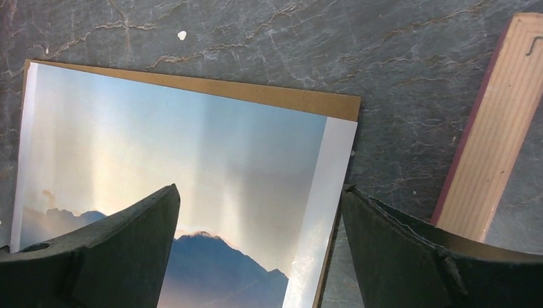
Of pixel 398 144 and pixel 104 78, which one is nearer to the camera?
pixel 398 144

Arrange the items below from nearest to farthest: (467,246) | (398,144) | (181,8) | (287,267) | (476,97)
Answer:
(467,246) < (476,97) < (398,144) < (287,267) < (181,8)

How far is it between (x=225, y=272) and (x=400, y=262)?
125 millimetres

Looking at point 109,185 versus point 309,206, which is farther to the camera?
point 109,185

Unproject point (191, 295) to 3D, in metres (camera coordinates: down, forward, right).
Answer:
(0.094, 0.195, -0.053)

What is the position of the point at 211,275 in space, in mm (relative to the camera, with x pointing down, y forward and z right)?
(77, 188, -39)

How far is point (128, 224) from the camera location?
9.2 cm

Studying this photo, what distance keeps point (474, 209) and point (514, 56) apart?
57 millimetres

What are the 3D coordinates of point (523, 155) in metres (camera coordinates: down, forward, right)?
(0.001, 0.124, 0.103)

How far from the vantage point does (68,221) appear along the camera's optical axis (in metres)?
0.250

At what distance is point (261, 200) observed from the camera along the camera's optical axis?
0.570 ft

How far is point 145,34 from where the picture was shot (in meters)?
0.212

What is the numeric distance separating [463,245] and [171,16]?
207 mm

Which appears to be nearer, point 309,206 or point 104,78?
point 309,206

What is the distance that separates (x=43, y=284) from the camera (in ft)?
0.185

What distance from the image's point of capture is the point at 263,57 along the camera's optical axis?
173 mm

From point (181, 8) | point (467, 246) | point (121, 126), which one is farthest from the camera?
point (121, 126)

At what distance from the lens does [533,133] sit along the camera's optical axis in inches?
4.84

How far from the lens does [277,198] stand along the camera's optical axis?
0.170 m

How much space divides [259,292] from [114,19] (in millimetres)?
222

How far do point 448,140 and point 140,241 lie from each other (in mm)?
134

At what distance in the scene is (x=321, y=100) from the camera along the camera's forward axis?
0.159 metres

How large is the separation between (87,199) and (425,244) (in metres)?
0.250
